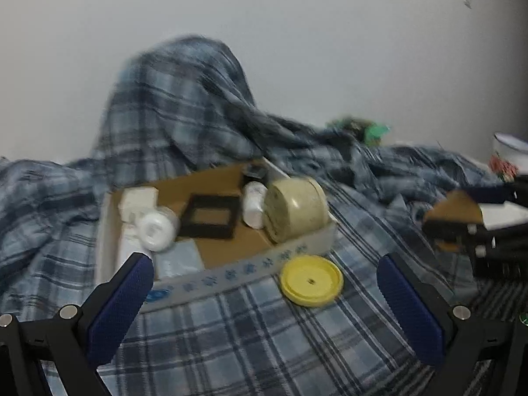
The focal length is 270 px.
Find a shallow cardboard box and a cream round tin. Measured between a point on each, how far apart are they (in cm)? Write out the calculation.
Shallow cardboard box: pixel (223, 275), depth ≈ 22.3 cm
Cream round tin: pixel (297, 205), depth ≈ 25.7 cm
Difference across the image ≈ 9.0 cm
Depth difference = 25.7 − 22.3 = 3.4 cm
Total distance = √(difference across the image² + depth difference²) = √(9.0² + 3.4²) = 9.6 cm
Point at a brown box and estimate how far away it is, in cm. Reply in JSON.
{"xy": [455, 209], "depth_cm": 17.8}
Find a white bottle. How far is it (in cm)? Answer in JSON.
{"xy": [155, 229], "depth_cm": 23.9}
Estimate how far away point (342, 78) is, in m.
0.604
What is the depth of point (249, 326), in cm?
20.0
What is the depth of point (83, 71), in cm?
36.9
